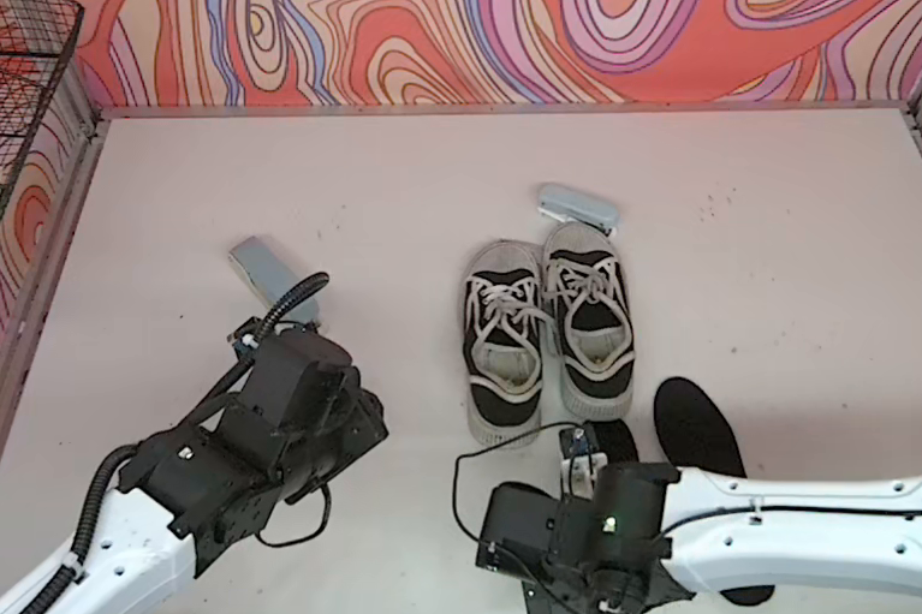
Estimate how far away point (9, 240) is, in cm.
107.2
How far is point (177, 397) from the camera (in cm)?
64.7
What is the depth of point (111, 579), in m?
0.497
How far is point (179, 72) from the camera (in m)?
1.213
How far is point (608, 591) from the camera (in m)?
0.543
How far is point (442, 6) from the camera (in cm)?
114.8
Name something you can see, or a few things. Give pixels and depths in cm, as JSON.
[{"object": "small grey white device", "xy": [594, 212], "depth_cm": 106.2}]
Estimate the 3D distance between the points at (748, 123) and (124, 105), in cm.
89.0
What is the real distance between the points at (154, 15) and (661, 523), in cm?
91.2
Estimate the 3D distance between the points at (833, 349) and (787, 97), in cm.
41.3
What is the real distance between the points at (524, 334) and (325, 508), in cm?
30.3
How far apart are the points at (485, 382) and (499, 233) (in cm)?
24.7
